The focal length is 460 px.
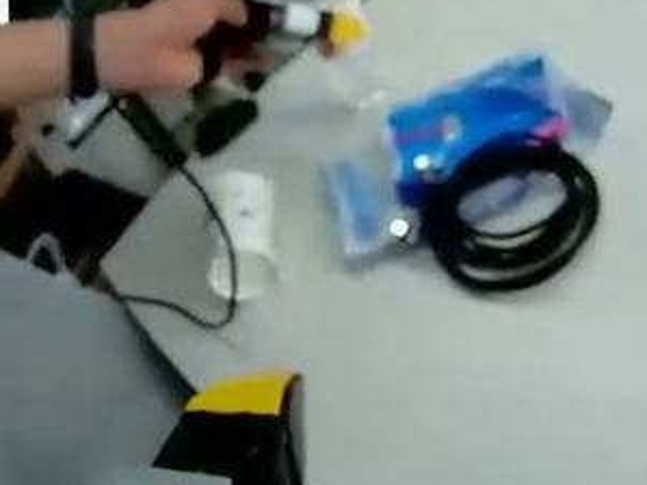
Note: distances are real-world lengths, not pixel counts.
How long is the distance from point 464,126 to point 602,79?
0.13 meters

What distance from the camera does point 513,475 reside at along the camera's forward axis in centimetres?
18.1

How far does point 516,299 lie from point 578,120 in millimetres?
140

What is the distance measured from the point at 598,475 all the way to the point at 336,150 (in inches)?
13.65

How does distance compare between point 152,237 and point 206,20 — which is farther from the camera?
point 152,237

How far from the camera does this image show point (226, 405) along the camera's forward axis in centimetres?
10.1

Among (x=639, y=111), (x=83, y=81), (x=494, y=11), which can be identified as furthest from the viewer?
(x=494, y=11)

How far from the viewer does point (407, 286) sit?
284 millimetres

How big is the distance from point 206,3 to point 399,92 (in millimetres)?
224

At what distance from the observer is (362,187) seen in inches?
13.60

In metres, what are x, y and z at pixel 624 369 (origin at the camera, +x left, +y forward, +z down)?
(-0.136, 0.180, 0.067)

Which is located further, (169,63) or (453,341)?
(169,63)

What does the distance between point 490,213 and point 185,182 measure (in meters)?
0.40

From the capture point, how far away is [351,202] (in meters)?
0.33

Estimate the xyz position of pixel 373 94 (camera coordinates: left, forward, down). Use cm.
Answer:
(-4.7, 44.9, -15.0)

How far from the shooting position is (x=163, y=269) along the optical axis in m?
0.45

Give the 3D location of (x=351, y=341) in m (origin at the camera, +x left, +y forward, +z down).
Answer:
(-0.015, 0.281, 0.060)

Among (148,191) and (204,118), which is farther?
(148,191)

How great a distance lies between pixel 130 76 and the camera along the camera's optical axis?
303 millimetres

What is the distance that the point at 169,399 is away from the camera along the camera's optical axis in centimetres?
35.9

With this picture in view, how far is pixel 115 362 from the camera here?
39.6cm

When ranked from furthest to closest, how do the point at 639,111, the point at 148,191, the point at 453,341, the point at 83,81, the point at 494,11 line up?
the point at 148,191
the point at 494,11
the point at 83,81
the point at 639,111
the point at 453,341

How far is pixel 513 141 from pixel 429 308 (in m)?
0.13
